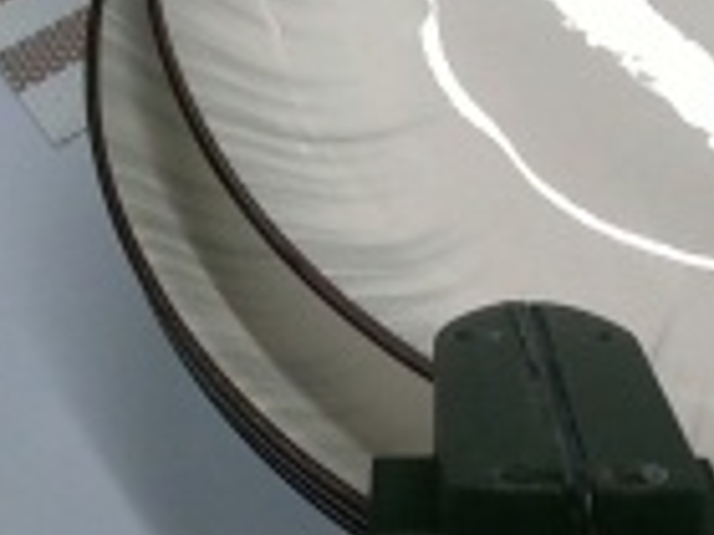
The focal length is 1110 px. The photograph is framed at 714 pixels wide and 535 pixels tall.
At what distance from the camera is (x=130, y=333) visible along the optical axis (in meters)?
0.17

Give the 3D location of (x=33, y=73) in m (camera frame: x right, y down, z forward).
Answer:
(-0.057, -0.034, 0.203)

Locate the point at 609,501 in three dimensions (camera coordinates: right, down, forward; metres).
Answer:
(0.017, 0.016, 0.074)

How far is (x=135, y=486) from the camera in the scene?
6.23 inches

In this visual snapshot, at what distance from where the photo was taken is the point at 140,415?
0.539ft

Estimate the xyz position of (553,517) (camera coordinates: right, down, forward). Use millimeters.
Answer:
(14, 17, 75)

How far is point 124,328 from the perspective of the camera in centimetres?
17.3

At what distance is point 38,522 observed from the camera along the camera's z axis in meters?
0.16

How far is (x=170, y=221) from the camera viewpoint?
0.449 feet

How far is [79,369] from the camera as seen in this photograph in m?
0.17

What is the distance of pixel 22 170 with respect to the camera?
0.19 meters

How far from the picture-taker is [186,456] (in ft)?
0.52
